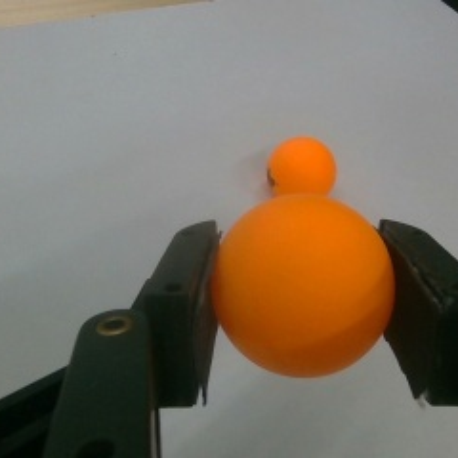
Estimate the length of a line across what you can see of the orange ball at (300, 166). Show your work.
Physical size ≈ 3.7 cm
Edge pixels: (268, 166), (334, 166)
Size in pixels = 334 - 268 = 66 px
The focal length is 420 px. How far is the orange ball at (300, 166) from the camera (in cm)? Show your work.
Depth = focal length * physical size / size in pixels = 420 * 3.7 / 66 = 23.5 cm
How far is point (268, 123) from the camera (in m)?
0.289
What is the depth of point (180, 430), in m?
0.168
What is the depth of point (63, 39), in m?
0.286
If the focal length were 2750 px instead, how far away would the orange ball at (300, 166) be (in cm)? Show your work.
Depth = focal length * physical size / size in pixels = 2750 * 3.7 / 66 = 154.2 cm
